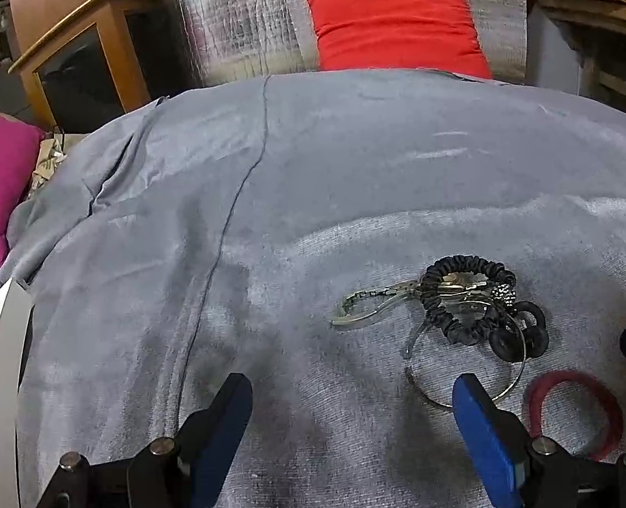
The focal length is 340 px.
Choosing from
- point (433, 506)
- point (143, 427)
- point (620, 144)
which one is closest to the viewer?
point (433, 506)

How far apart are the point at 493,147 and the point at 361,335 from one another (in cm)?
27.5

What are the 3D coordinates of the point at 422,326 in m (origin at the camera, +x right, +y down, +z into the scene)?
(0.061, 0.040, 0.178)

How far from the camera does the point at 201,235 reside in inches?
11.91

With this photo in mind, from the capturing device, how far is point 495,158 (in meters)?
0.303

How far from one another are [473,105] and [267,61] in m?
0.673

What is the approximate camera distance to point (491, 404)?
8.3 centimetres

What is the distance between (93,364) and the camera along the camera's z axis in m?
0.211

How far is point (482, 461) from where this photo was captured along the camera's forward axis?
72 millimetres

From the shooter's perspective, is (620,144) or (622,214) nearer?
(622,214)

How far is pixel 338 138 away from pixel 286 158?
7.5 centimetres

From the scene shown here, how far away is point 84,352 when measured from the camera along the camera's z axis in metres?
0.223

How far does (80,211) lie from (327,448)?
21.45 inches

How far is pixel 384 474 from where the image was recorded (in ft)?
0.399

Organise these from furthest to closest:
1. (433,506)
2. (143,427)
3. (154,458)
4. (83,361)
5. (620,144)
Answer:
(620,144)
(83,361)
(143,427)
(433,506)
(154,458)

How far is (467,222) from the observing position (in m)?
0.232

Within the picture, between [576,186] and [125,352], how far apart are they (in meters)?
0.404

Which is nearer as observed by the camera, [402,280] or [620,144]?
[402,280]

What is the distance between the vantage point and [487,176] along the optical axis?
277 mm

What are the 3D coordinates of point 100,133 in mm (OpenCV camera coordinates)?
(-418, -244, 538)

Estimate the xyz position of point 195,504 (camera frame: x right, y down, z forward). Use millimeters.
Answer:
(-29, 56, 59)

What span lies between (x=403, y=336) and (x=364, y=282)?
2.04 inches

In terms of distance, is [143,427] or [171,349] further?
[171,349]
